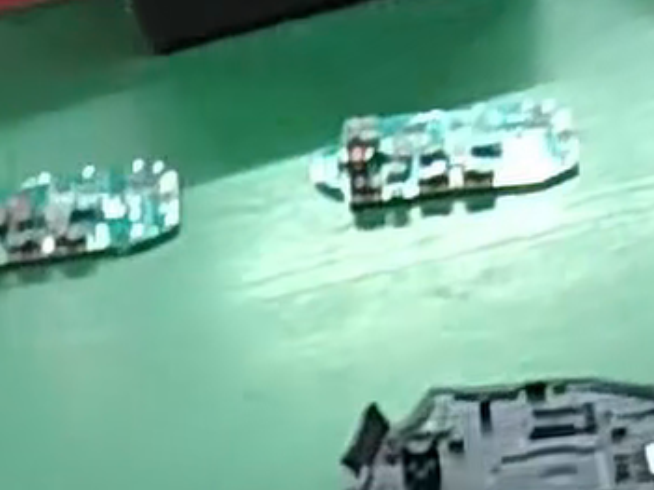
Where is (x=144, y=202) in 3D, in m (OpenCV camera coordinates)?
(-0.069, -0.016, 0.551)

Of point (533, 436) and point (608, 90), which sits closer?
point (533, 436)

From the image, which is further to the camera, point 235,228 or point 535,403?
point 235,228

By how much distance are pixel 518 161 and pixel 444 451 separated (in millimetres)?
139

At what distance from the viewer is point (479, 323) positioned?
0.50 meters

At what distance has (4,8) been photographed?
25.89 inches

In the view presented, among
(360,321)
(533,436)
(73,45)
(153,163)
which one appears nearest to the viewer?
(533,436)

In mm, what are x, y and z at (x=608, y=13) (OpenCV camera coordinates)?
(126, -103, 643)

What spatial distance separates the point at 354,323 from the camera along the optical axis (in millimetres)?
507

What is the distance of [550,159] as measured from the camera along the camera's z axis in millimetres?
547

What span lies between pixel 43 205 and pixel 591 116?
21.4cm

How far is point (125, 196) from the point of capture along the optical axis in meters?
0.56

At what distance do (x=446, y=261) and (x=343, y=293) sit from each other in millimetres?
39

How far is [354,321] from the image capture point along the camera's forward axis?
507mm

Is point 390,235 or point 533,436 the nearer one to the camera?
point 533,436

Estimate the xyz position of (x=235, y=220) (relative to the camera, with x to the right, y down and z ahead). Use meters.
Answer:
(-0.034, -0.009, 0.545)

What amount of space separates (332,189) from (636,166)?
4.53 inches

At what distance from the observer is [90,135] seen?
1.935 ft

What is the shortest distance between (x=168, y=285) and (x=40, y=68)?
0.14m

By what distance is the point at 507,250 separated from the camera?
0.52 meters

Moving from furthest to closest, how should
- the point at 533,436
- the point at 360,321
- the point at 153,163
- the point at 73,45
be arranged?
the point at 73,45 > the point at 153,163 > the point at 360,321 > the point at 533,436

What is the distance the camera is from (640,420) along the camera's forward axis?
0.45 metres

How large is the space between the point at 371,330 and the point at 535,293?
0.06m
